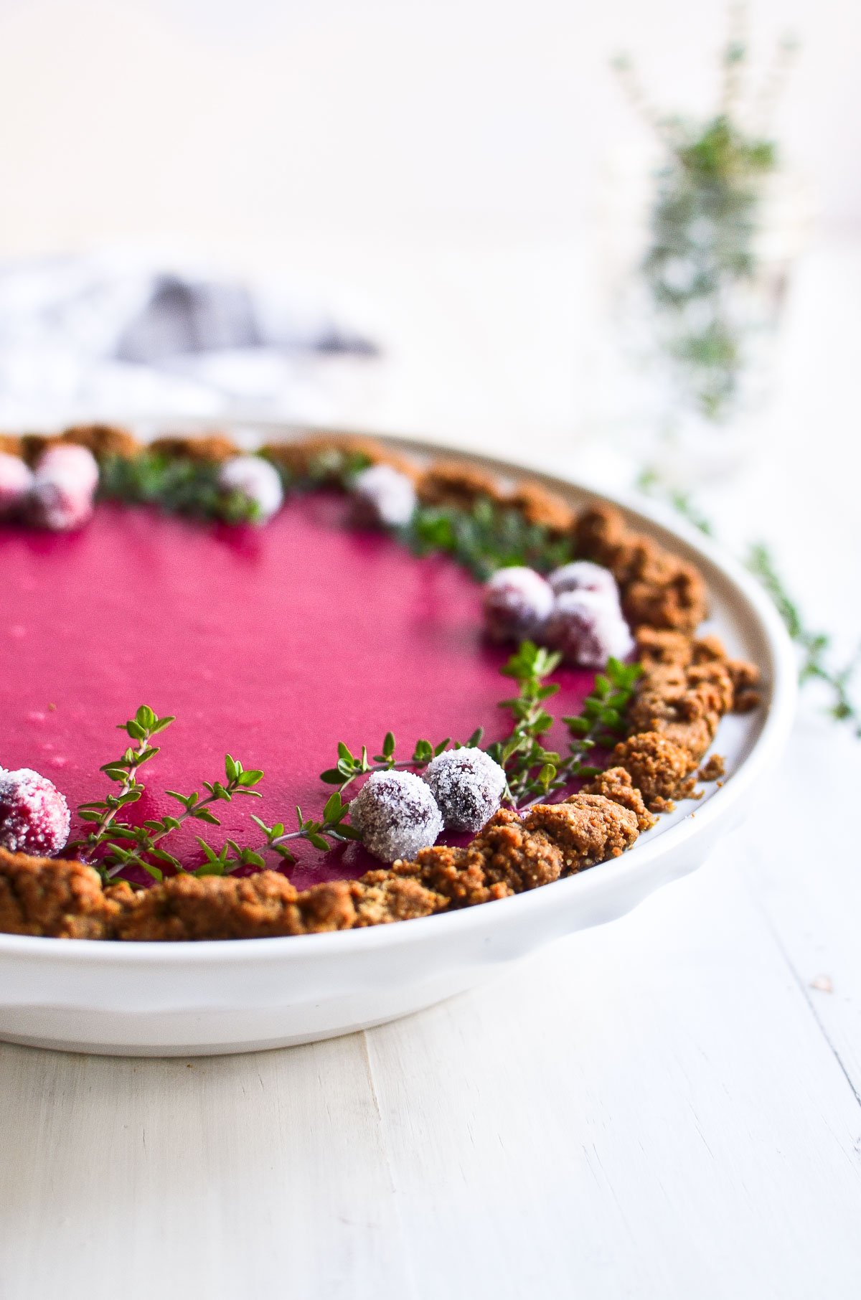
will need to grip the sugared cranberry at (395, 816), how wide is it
My estimate is 0.6 inches.
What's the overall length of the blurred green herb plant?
I'd guess 4.8 inches.
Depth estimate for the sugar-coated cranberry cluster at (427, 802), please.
Looks like 13.2 inches.
